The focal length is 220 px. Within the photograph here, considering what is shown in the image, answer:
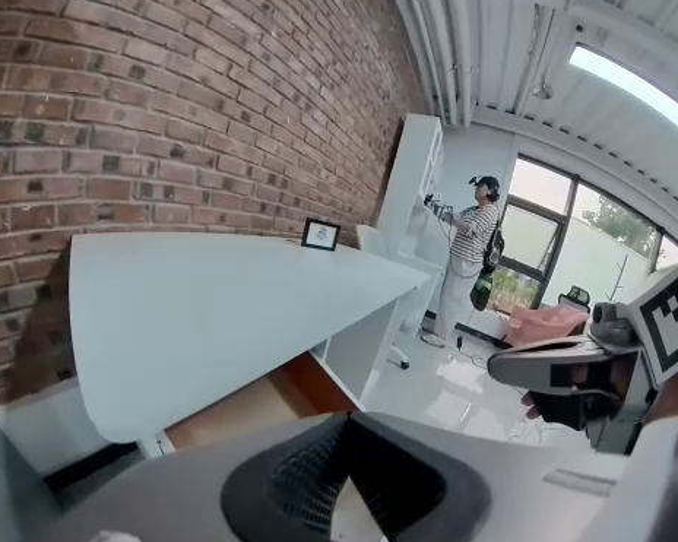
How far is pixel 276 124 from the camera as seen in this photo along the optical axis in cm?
77.5

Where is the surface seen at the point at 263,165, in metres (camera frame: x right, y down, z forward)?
(-0.281, -0.401, 0.797)

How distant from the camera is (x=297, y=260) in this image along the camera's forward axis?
0.644 metres

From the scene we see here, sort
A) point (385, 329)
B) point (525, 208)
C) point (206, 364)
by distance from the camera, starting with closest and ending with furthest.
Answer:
1. point (206, 364)
2. point (385, 329)
3. point (525, 208)

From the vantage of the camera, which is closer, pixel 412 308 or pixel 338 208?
pixel 338 208

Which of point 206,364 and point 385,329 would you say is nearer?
point 206,364

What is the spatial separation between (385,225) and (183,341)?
1.730 metres

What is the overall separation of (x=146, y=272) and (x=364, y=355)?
33.71 inches

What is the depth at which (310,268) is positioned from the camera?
0.618m

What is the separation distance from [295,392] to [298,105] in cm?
102.6

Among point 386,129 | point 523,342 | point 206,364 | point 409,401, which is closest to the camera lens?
point 206,364

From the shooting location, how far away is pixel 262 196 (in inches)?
33.14

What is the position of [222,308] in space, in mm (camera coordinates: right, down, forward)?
(-179, 54, 317)

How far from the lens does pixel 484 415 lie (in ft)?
3.720

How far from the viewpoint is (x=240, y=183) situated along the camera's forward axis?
2.414 ft

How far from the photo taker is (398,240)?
1.758 m

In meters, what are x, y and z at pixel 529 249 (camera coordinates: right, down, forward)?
(2.675, -0.404, 2.555)

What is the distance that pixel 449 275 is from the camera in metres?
2.030

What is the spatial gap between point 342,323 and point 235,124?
71.1cm

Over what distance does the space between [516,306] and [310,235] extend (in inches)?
114.66

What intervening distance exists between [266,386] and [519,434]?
1.722 metres

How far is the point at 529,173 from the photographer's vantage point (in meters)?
2.446
